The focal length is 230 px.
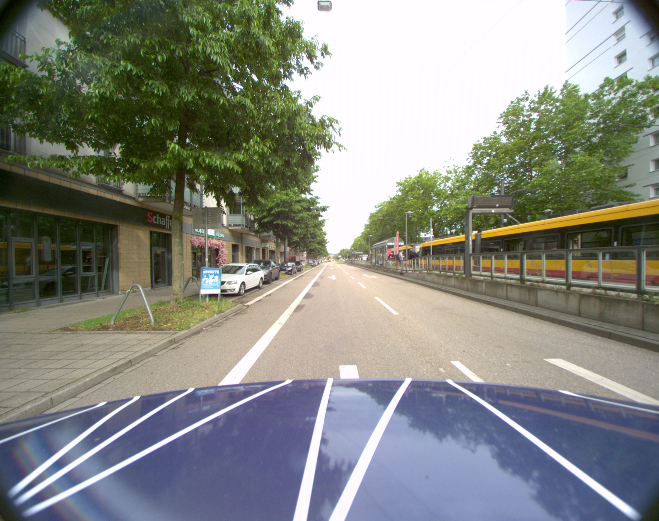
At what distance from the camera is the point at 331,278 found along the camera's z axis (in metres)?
20.4

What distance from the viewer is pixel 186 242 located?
14.3 m

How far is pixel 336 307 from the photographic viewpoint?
26.7 feet

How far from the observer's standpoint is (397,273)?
18493mm

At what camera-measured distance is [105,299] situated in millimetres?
9486

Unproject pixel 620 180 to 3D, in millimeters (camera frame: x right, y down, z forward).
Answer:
(34757, -9887, 27744)

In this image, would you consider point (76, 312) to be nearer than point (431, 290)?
Yes

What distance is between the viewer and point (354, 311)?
7496 mm

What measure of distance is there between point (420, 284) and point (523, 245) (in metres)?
9.86

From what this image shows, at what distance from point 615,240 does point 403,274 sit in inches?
395

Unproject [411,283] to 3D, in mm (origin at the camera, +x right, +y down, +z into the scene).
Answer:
(4839, 1210, 13852)

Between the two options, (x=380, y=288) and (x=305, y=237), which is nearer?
(x=380, y=288)

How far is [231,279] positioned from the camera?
10.4m

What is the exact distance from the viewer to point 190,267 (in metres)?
14.6

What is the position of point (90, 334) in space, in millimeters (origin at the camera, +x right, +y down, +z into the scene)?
(-5340, 1588, 5138)

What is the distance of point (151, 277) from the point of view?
12.1m

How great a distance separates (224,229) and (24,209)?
1263cm

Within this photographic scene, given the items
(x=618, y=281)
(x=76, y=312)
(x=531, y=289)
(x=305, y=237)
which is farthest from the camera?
(x=305, y=237)

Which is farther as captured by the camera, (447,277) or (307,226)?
(307,226)

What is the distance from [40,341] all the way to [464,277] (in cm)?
1231

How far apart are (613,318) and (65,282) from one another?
19411 mm

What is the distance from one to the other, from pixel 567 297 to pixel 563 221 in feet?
28.7

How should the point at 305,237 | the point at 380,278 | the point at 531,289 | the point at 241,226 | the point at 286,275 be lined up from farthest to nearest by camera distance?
the point at 305,237
the point at 286,275
the point at 241,226
the point at 380,278
the point at 531,289
